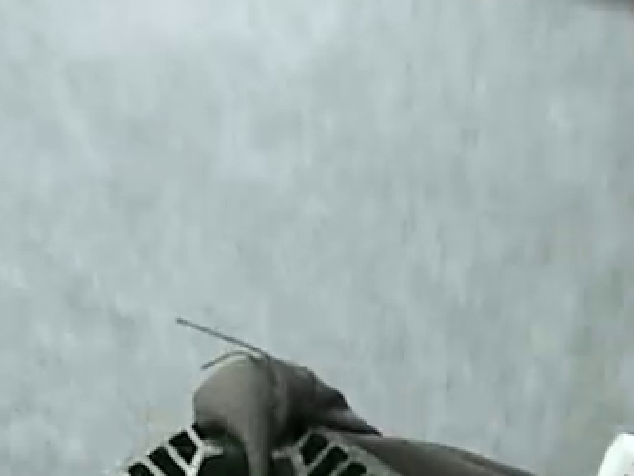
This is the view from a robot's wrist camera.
Is it the spot at pixel (330, 277) or the spot at pixel (315, 463) that's farther from the camera? Format: JSON
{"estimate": "spot at pixel (330, 277)"}
What's the depth of the spot at pixel (596, 189) in this frame? Report lengths in centimeters. A rough figure will do. Format: JSON
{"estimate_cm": 38}
How far from the camera would you say the spot at pixel (223, 290) is? Report lengths in centimeters. A rough figure will do. Format: JSON
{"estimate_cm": 37}
From this vantage point, how far off is the spot at pixel (427, 248)? Report lengths in centimeters. A rough figure will do. Format: JSON
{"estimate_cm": 37}
How long would a straight line from the spot at pixel (427, 248) to the spot at pixel (330, 277) be? Report lengths in centimeters. A rough figure will do. Format: JSON
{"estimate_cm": 4}
